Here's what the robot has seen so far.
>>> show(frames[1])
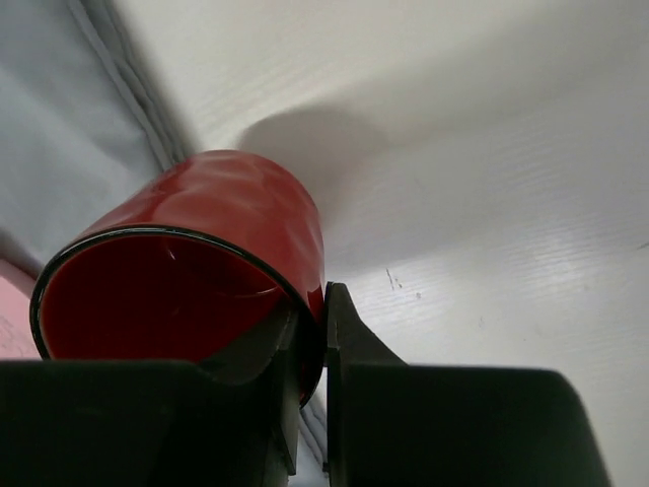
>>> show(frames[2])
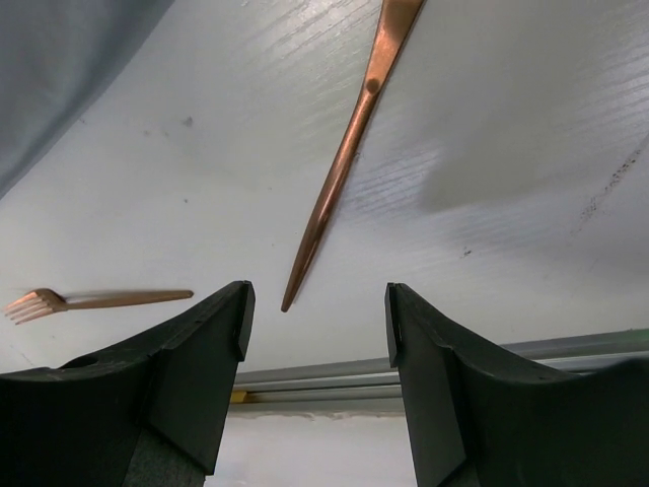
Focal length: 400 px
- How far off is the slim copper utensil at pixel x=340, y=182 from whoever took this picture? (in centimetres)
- 16.5 cm
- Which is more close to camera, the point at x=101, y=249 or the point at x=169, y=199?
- the point at x=169, y=199
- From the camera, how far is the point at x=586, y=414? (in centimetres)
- 4.0 cm
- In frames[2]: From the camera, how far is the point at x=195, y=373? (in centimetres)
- 9.6 cm
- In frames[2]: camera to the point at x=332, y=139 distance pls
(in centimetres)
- 15.6 cm
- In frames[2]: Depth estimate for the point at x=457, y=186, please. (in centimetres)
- 15.1 cm
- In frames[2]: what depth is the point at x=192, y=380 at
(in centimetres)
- 9.4 cm
